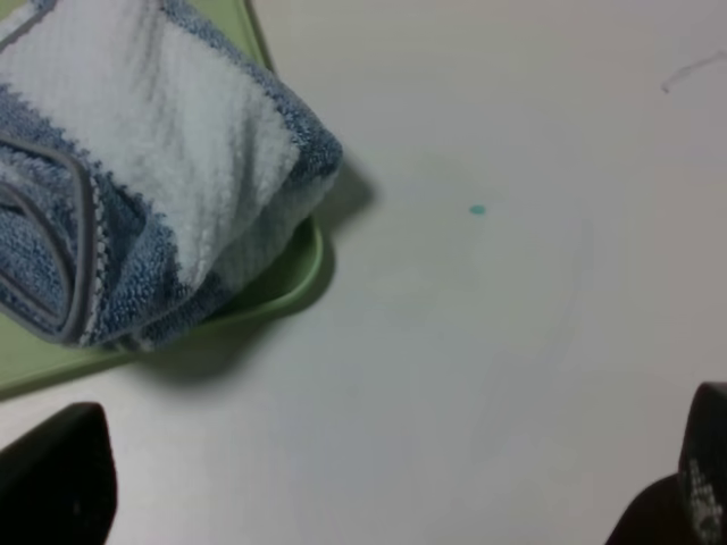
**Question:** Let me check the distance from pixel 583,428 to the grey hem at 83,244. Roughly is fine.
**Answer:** about 25 cm

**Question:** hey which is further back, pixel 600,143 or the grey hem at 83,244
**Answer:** pixel 600,143

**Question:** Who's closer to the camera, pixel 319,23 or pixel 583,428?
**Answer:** pixel 583,428

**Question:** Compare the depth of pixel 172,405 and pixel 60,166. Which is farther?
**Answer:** pixel 172,405

